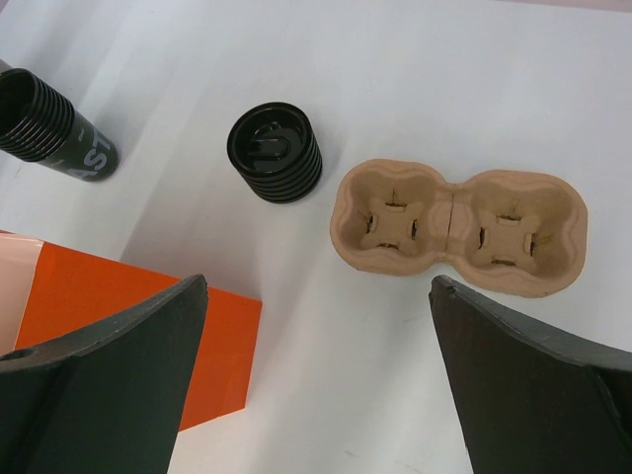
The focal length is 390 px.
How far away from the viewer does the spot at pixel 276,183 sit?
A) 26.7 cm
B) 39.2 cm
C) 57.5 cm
B) 39.2 cm
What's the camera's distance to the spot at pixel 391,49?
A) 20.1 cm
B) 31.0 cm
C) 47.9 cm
C) 47.9 cm
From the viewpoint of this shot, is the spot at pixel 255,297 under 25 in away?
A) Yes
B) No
A) Yes
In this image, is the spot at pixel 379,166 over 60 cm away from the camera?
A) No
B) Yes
A) No
